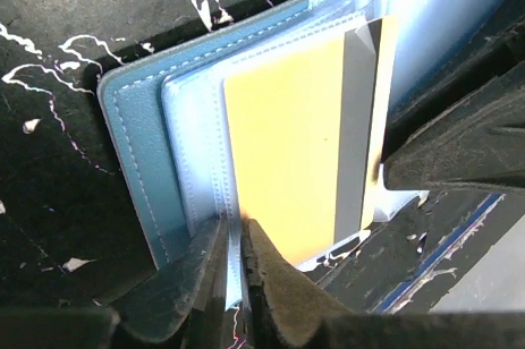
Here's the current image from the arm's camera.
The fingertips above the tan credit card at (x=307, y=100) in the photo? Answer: No.
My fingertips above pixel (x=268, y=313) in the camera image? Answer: Yes.
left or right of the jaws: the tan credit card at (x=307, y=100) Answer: Right.
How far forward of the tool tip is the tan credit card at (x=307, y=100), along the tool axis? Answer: Approximately 0.8 in.
